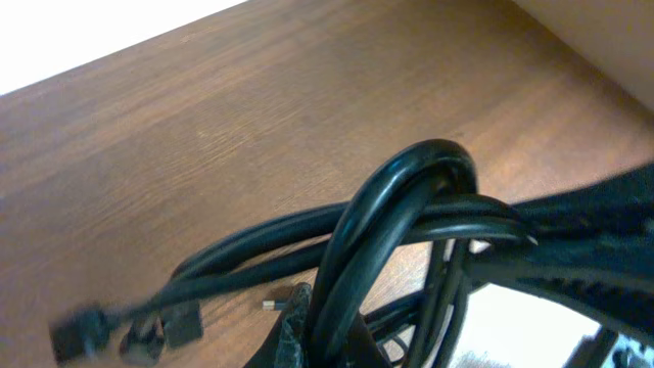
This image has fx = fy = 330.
The spot at pixel (395, 123) or the spot at pixel (29, 289), which one's closer? Answer: Looking at the spot at pixel (29, 289) and the spot at pixel (395, 123), the camera sits closer to the spot at pixel (29, 289).
At what distance from the camera does the spot at pixel (540, 313) appear? Answer: The scene depth at the spot at pixel (540, 313) is 43.4 cm.
camera to the spot at pixel (277, 129) distance pls Answer: The camera sees the spot at pixel (277, 129) at a depth of 48.6 cm.
Which one is less deep in the scene, the spot at pixel (550, 101) or the spot at pixel (133, 21)? Answer: Of the spot at pixel (550, 101) and the spot at pixel (133, 21), the shallower in depth is the spot at pixel (133, 21).
Estimate the distance from the camera to the spot at pixel (359, 93). Answer: The depth of the spot at pixel (359, 93) is 53.9 cm.
I want to know how far the spot at pixel (29, 289) is from the spot at pixel (277, 129). Answer: The Euclidean distance from the spot at pixel (29, 289) to the spot at pixel (277, 129) measures 34.1 cm.
